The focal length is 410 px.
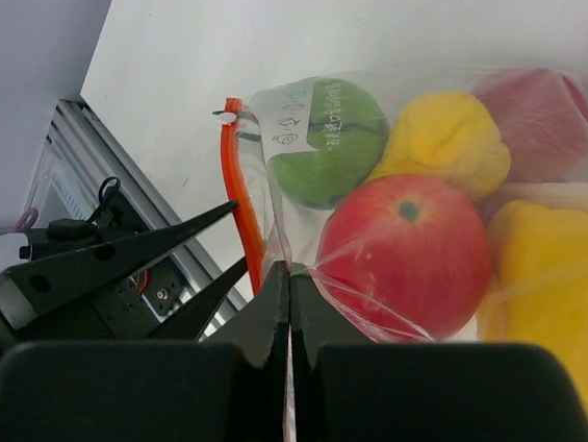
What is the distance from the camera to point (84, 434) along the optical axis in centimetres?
3.0

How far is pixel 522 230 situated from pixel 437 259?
0.055 m

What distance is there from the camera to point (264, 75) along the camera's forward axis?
423 mm

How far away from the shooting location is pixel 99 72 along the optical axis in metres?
0.598

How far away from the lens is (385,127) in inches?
9.19

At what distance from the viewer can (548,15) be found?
27.8 centimetres

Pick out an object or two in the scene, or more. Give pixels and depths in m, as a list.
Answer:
- yellow pepper (446,144): 0.214 m
- red round fruit (405,248): 0.178 m
- green round fruit (322,144): 0.229 m

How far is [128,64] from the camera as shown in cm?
55.7

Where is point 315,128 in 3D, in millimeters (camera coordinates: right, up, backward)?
(13, 53, -234)

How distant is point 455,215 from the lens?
0.622 feet

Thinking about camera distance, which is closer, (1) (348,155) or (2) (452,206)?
(2) (452,206)

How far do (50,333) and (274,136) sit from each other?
0.151m

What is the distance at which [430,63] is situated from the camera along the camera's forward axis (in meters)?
0.325

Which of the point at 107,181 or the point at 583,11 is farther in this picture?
the point at 107,181

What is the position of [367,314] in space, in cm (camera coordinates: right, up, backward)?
(3.1, -3.9, -17.0)

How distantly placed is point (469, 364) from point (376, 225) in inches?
6.07

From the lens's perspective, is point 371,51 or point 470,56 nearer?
point 470,56

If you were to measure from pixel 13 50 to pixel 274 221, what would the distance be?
58.2cm
